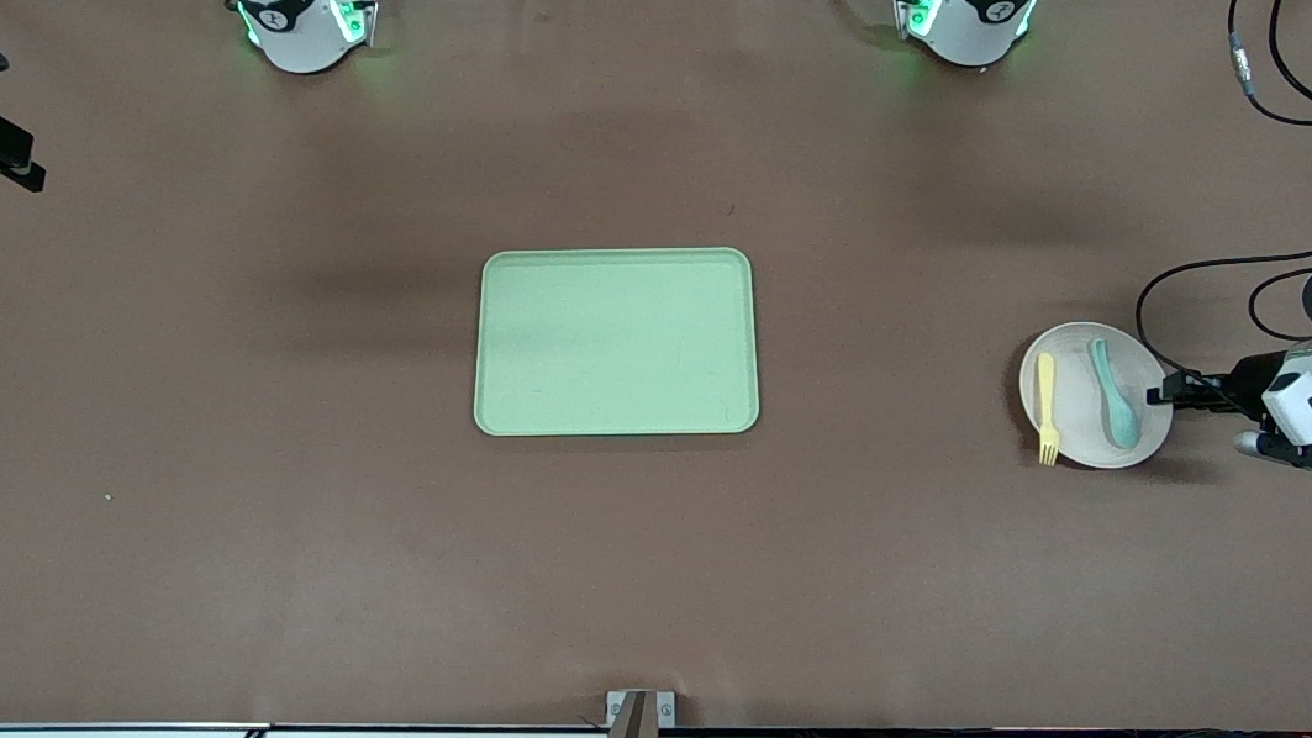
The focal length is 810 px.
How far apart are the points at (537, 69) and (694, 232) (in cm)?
37.4
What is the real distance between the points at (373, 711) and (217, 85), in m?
0.964
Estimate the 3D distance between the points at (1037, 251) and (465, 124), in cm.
87.3
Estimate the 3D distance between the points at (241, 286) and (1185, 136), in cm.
142.8
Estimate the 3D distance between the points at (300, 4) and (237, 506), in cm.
72.1
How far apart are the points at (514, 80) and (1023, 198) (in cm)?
79.6
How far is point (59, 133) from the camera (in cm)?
127.4
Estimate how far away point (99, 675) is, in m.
0.992
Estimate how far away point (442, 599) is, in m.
1.019
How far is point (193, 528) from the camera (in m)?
1.055
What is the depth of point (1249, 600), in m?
0.996
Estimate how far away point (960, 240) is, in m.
1.187
